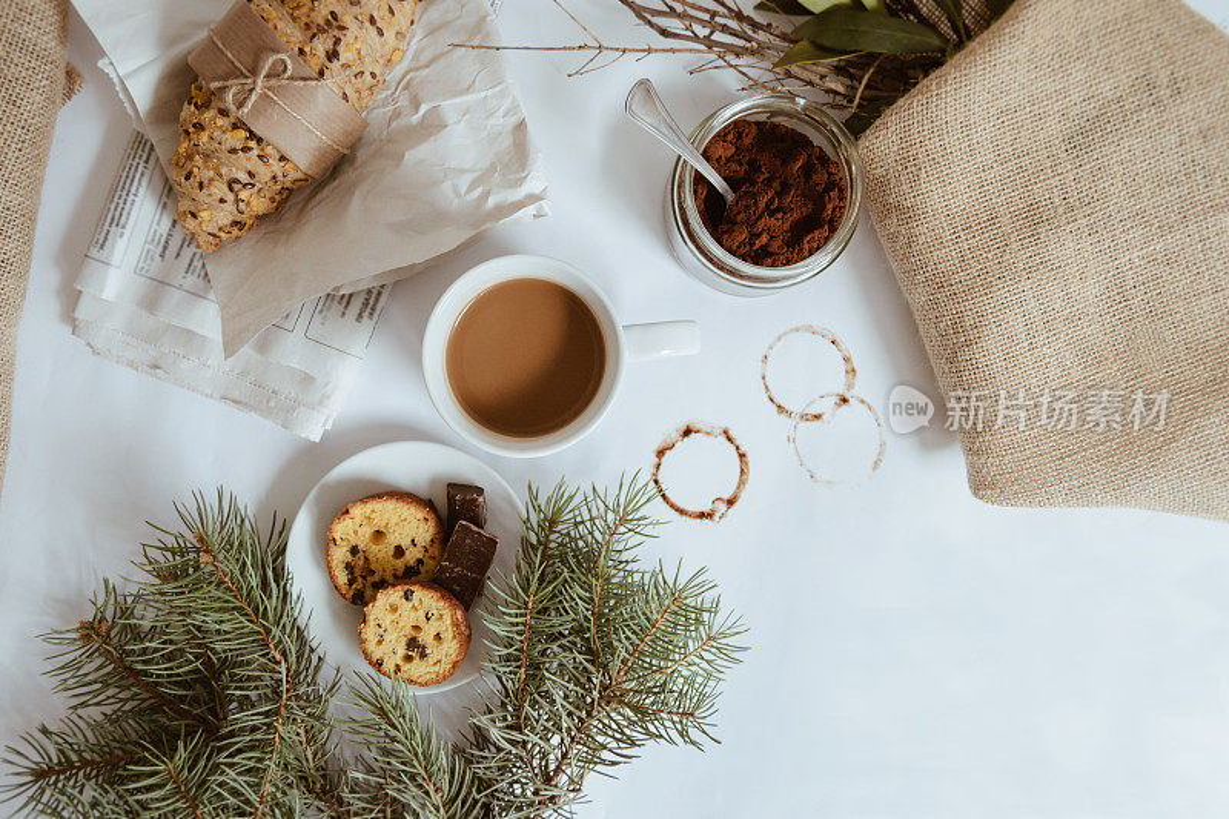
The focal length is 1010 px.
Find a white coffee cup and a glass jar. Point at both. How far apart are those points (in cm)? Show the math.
White coffee cup: pixel (610, 332), depth ≈ 47.4 cm
Glass jar: pixel (708, 248), depth ≈ 47.0 cm
Gap in the image plane ≈ 6.0 cm
Depth gap = 47.4 - 47.0 = 0.4 cm
Distance = sqrt(gap in the image plane^2 + depth gap^2) = sqrt(6.0^2 + 0.4^2) = 6.0 cm
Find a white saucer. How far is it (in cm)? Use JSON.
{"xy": [375, 478], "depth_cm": 48.3}
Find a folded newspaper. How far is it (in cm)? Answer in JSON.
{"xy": [186, 321], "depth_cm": 49.3}
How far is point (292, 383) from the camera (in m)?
0.496
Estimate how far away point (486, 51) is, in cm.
48.4
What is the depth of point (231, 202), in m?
0.461
